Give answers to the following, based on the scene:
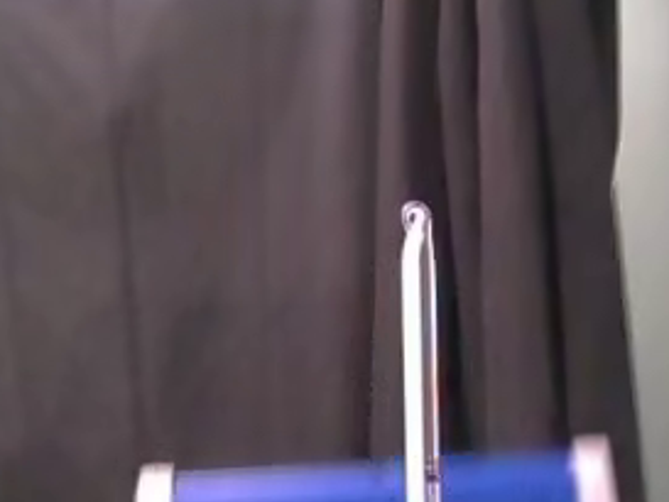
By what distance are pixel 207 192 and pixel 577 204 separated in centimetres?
55.9

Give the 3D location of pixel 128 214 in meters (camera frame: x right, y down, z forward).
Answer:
(-0.283, -0.051, 1.341)

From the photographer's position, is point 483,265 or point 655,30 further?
point 655,30

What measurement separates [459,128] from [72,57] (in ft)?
1.97

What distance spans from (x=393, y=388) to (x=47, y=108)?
634mm

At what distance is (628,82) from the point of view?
4.567 ft

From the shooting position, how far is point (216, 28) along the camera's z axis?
131.4cm

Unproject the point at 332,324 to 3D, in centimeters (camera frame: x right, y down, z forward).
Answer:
(-0.3, 9.3, 123.8)

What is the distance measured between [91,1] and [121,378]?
52.5cm

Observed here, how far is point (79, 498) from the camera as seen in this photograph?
1.36 meters

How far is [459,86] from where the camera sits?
1043mm

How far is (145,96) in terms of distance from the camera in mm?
1331

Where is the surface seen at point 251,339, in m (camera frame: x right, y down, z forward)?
(-0.112, 0.119, 1.312)

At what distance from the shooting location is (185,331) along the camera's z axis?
1329mm

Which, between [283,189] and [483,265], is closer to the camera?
[483,265]

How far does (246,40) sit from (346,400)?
1.643 ft

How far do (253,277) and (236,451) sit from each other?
23.8 cm

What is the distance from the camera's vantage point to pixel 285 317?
1.28 metres

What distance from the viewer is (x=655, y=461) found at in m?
1.40

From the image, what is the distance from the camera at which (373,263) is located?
118.1cm
